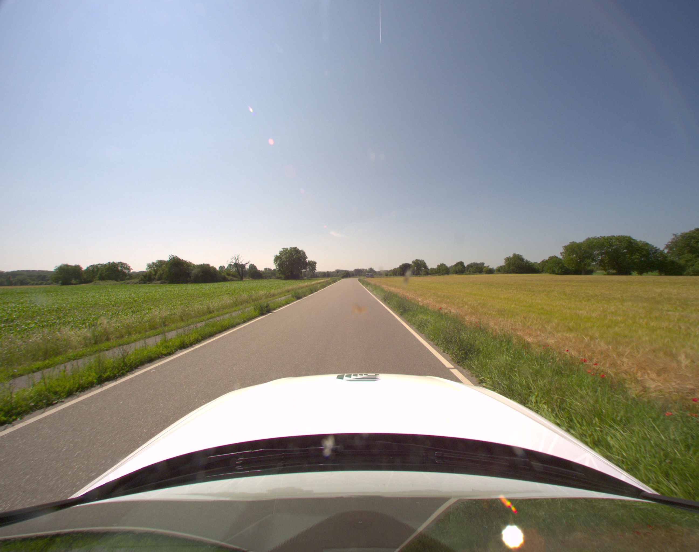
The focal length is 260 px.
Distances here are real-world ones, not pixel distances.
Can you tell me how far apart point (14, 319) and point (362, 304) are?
21.3 metres

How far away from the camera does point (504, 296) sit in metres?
19.9

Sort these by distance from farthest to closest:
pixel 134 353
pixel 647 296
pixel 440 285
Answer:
pixel 440 285, pixel 647 296, pixel 134 353

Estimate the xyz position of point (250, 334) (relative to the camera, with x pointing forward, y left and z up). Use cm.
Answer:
(746, 297, -168)

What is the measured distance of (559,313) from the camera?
37.3 feet

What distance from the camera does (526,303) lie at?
15781mm

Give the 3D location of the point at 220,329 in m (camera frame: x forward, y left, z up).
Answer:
(7.93, 4.04, -1.65)

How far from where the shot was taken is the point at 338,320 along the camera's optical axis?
30.1ft

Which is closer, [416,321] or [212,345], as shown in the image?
[212,345]

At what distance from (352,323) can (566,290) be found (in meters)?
23.1

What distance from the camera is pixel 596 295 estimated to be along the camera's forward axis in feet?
58.0

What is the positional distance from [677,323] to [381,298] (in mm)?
12387

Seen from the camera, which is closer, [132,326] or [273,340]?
[273,340]

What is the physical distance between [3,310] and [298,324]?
95.2 ft

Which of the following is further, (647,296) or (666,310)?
(647,296)

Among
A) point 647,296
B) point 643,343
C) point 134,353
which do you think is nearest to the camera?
point 134,353

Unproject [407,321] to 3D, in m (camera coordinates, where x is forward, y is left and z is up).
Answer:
(8.67, -1.75, -1.55)

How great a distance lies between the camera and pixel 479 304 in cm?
1345

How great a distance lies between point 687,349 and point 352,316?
8.24 m

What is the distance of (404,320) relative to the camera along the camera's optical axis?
29.6ft

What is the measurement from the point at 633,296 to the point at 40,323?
35454mm

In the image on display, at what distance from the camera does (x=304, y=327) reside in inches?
312

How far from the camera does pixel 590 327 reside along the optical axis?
7946 mm
